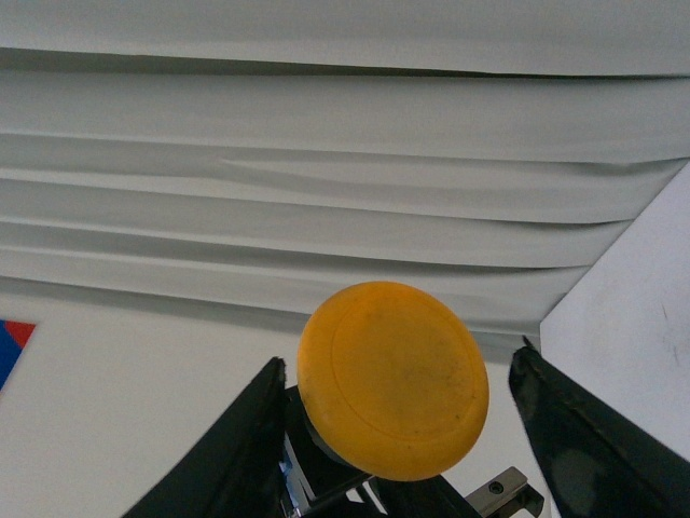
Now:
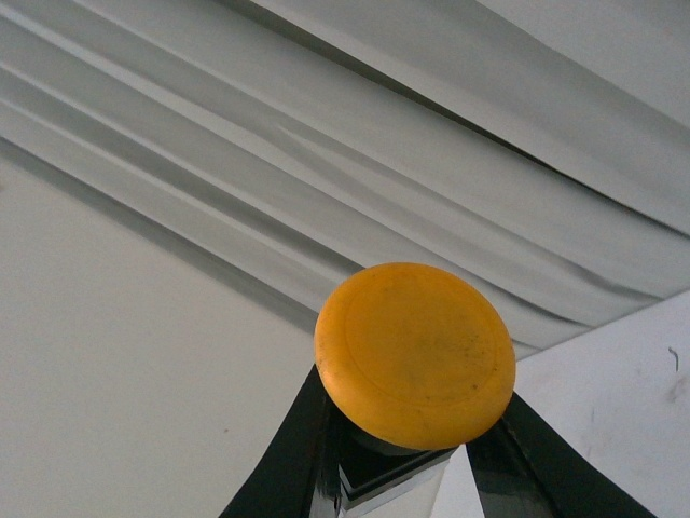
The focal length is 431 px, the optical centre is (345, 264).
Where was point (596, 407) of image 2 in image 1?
[667, 302]
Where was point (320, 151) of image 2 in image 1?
[270, 166]
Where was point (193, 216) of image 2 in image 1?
[201, 278]
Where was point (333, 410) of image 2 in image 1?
on the gripper
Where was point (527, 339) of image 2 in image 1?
[569, 261]
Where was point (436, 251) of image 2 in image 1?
[430, 213]
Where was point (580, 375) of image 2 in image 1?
[638, 274]
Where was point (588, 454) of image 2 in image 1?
[678, 356]
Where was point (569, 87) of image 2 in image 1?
out of view
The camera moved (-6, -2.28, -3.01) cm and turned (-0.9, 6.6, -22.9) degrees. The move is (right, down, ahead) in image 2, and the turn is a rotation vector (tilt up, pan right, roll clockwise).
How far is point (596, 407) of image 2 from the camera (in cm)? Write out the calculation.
Same point in image 1: (667, 302)
Lens distortion: small
Without the rotation = (667, 302) rotated by (0.9, -6.6, 22.9) degrees = (561, 397)
Shift in x = 561 - 596 = -35 px
Pixels from centre = 561 - 345 = 216 px
Depth = (focal length * move right - pixels from centre * move ahead) / shift = (431 * (-6) - 216 * (-3.01)) / (-35) = (-2586 - (-650.16)) / (-35) = -1935.84 / (-35) = 55.3 cm
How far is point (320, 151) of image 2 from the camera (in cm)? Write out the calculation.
Same point in image 1: (270, 166)
Lens distortion: small
Without the rotation = (270, 166) rotated by (0.9, -6.6, 22.9) degrees = (266, 125)
Shift in x = 266 - 320 = -54 px
Pixels from centre = 266 - 345 = -79 px
Depth = (focal length * move right - pixels from centre * move ahead) / shift = (431 * (-6) - (-79) * (-3.01)) / (-54) = (-2586 - 237.79) / (-54) = -2823.79 / (-54) = 52.3 cm
